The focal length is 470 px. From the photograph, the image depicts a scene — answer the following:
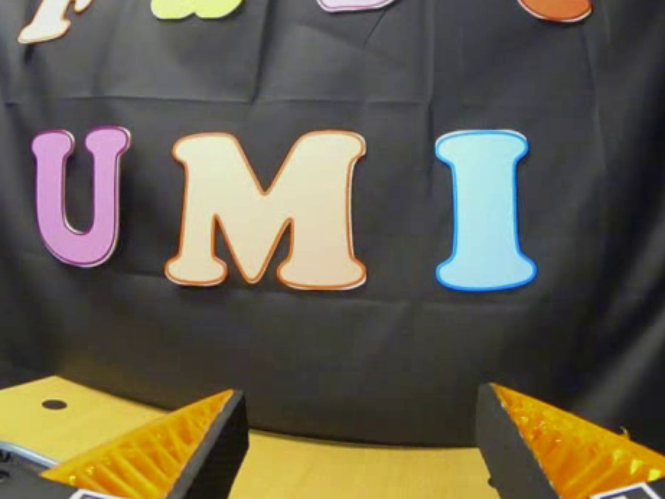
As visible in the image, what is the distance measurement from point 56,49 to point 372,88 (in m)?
0.777

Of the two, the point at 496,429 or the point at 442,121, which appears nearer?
the point at 496,429

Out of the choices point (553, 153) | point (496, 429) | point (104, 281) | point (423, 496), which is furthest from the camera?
point (104, 281)

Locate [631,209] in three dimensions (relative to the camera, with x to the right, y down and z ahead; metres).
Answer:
(0.549, -0.066, 0.721)

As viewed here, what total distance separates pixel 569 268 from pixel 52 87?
1167mm

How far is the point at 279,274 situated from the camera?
81.4 centimetres

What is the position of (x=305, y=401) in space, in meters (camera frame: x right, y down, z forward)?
(-0.053, 0.320, 0.811)

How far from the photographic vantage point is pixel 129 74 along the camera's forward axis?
83.9 cm

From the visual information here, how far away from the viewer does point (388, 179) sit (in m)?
0.792

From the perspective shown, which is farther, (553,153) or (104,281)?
(104,281)

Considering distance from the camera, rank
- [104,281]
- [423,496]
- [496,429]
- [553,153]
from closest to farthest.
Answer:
[496,429], [423,496], [553,153], [104,281]

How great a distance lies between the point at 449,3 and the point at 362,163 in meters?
0.423

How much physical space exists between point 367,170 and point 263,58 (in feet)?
1.079

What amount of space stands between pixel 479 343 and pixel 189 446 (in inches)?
28.35

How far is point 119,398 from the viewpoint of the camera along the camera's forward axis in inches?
34.72

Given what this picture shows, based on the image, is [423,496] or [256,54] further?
[256,54]

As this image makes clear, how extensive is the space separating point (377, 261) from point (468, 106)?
0.361m

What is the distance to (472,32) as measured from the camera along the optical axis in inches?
30.44

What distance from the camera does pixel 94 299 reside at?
0.846m

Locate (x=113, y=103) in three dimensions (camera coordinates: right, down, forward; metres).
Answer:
(-0.464, -0.327, 0.839)

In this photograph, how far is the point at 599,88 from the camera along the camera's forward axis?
73.2 centimetres

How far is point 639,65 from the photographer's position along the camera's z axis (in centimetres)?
71.0

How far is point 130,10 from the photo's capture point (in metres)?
0.853
